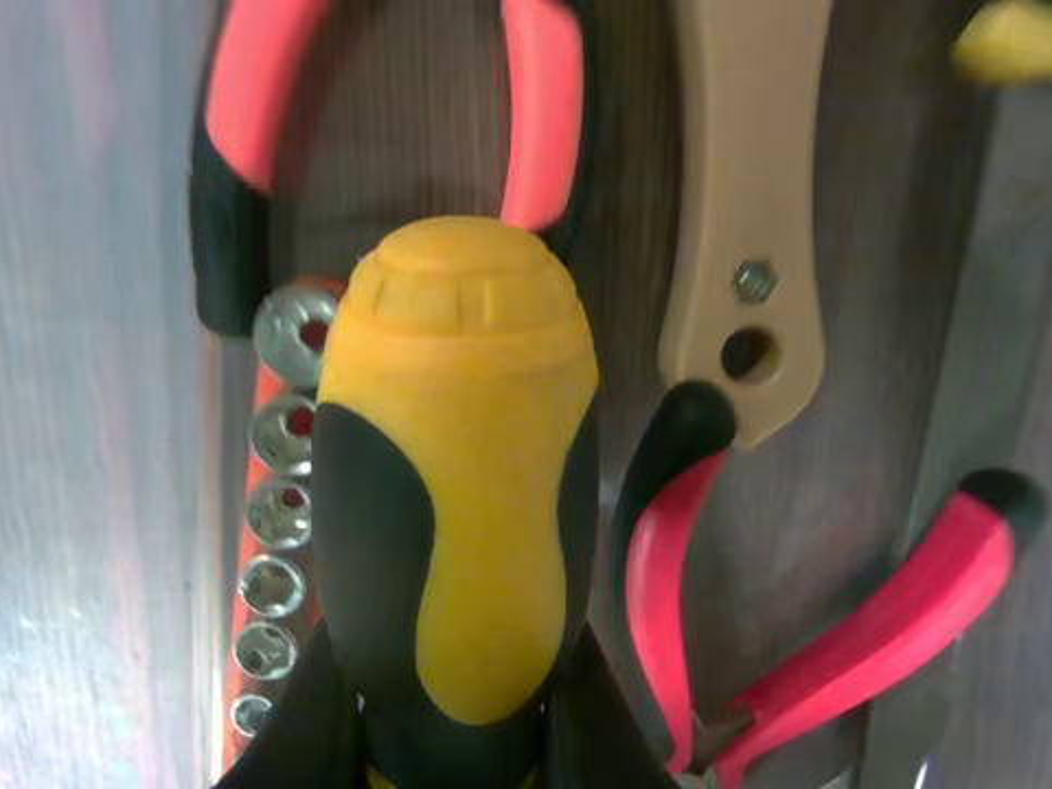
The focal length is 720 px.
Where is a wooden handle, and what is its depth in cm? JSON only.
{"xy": [744, 336], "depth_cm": 12.8}
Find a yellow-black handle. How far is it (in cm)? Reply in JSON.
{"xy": [456, 485], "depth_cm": 6.5}
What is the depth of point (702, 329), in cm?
12.6
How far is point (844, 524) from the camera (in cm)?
15.0
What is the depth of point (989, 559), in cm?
12.6
